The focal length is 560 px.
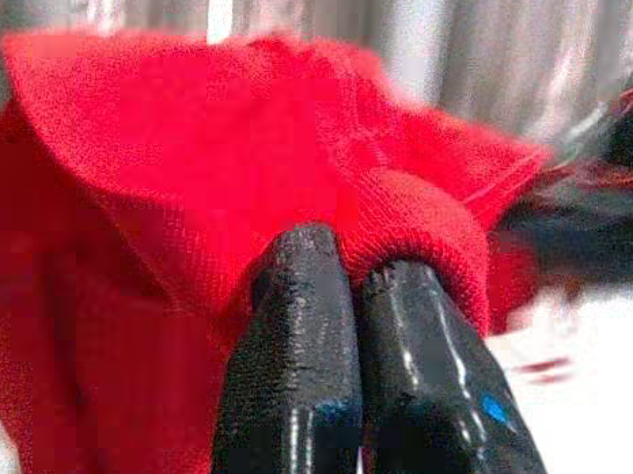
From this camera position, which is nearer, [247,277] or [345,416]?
[345,416]

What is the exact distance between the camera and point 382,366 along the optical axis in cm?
6.5

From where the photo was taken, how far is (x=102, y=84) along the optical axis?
11.1 centimetres

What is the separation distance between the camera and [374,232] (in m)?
0.079

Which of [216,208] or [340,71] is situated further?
[340,71]

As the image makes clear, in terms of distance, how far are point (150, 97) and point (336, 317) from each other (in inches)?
2.85

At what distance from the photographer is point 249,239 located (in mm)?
104

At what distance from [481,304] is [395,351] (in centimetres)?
2.1

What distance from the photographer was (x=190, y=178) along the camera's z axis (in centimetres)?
10.7

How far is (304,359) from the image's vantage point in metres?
0.061

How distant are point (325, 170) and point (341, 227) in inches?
1.52

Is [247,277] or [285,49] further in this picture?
[285,49]

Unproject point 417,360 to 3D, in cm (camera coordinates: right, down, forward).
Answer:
(1.1, 1.4, 6.3)

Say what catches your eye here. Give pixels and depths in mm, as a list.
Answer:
- red cloth (186,154): 111 mm

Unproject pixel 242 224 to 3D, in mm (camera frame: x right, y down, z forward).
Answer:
(-14, -2, 106)

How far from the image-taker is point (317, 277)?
7.2cm

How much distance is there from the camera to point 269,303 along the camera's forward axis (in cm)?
6.9
